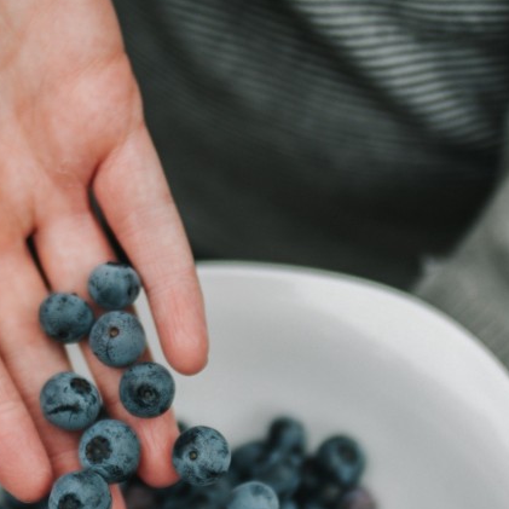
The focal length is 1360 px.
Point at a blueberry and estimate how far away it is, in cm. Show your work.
Position in the image: (110, 450)
Edge pixels: (88, 428), (133, 474)
Span in the image = sqrt((133 - 88)^2 + (474 - 428)^2) = 64 px
Real span: about 1.5 cm
Distance = focal length * real span / span in the image = 1360 * 1.5 / 64 = 31.9 cm
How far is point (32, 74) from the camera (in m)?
0.35
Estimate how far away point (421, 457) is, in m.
0.35
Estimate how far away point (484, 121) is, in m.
0.39
